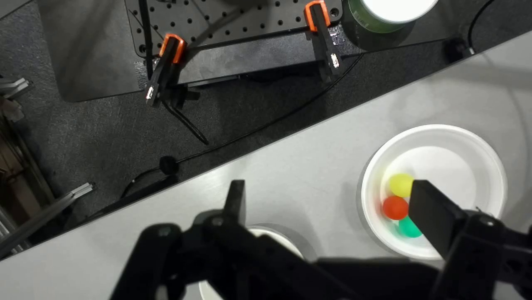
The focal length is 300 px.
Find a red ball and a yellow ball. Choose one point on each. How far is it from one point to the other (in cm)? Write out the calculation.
Red ball: at (394, 204), depth ≈ 48.5 cm
Yellow ball: at (401, 180), depth ≈ 48.8 cm
Difference in the image plane ≈ 4.0 cm
Depth difference = 48.8 - 48.5 = 0.3 cm
Total distance = sqrt(difference in the image plane^2 + depth difference^2) = sqrt(4.0^2 + 0.3^2) = 4.0 cm
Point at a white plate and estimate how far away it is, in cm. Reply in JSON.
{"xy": [437, 152], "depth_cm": 50.3}
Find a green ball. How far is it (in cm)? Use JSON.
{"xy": [410, 233], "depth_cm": 47.8}
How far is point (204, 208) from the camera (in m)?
0.55
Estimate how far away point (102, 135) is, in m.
1.35
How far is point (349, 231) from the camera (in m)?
0.54
